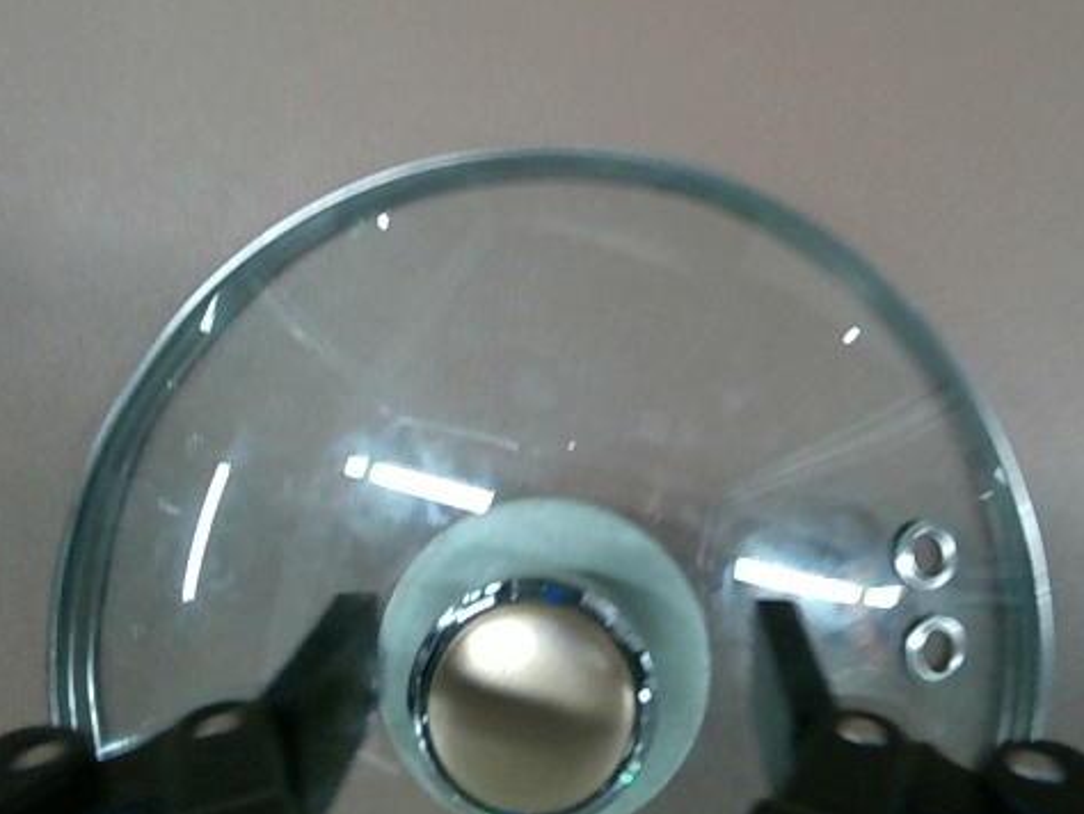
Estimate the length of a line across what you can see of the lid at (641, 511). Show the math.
Actual size: about 23.8 cm
Edge pixels: (76, 511), (1030, 511)
Size in pixels = 1030 - 76 = 954 px
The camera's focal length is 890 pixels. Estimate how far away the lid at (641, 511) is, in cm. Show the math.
Distance = focal length * actual size / size in pixels = 890 * 23.8 / 954 = 22.2 cm
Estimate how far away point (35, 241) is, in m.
0.227
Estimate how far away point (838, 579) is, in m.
0.220
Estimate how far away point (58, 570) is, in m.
0.216
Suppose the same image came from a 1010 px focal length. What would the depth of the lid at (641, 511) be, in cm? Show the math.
Distance = focal length * actual size / size in pixels = 1010 * 23.8 / 954 = 25.2 cm
